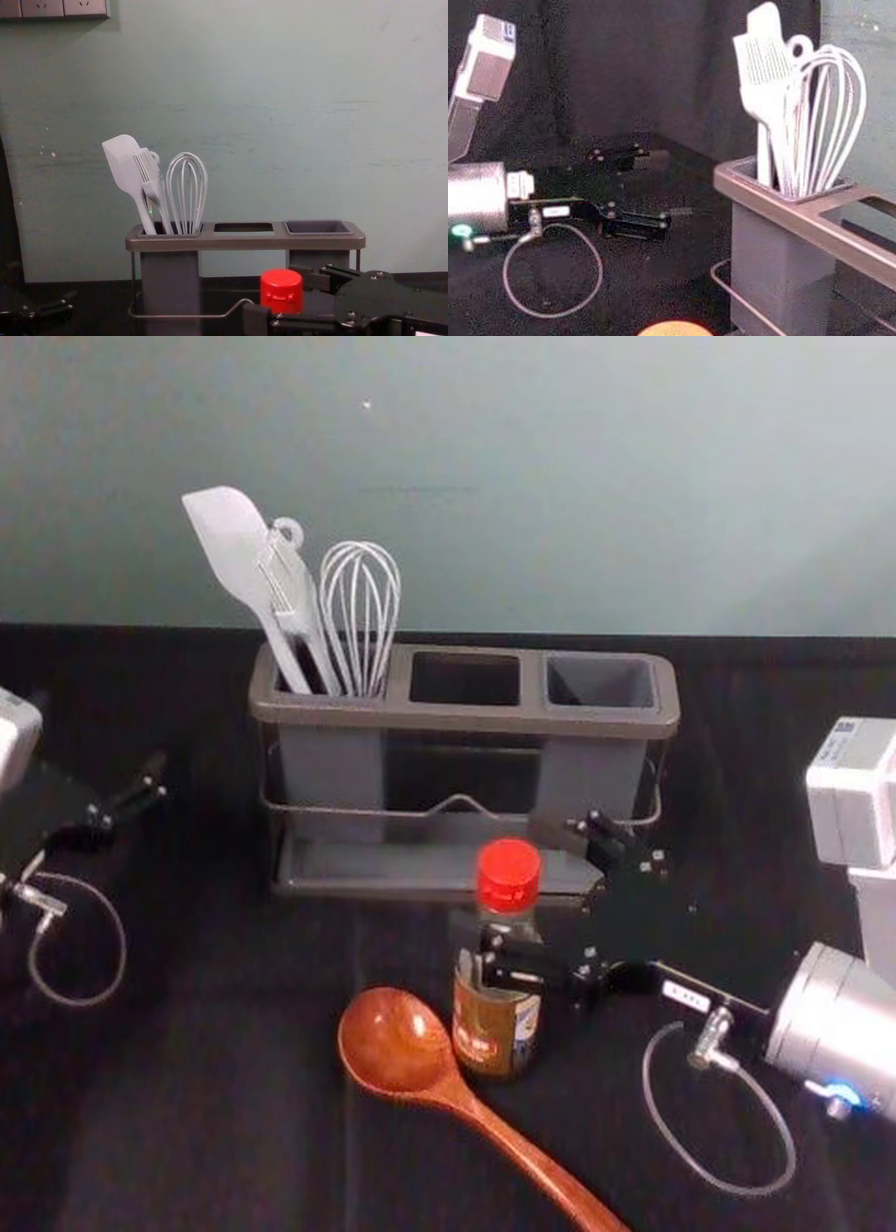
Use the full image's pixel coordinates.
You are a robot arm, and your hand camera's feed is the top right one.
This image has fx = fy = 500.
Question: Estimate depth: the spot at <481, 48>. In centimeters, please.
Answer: The depth is 29.8 centimeters.

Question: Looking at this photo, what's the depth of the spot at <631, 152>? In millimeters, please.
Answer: Maybe 467 millimeters.

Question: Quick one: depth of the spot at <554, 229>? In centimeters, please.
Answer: 58.8 centimeters, roughly.

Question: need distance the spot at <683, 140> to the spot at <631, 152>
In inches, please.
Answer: roughly 19.6 inches

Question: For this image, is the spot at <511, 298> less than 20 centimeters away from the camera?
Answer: no

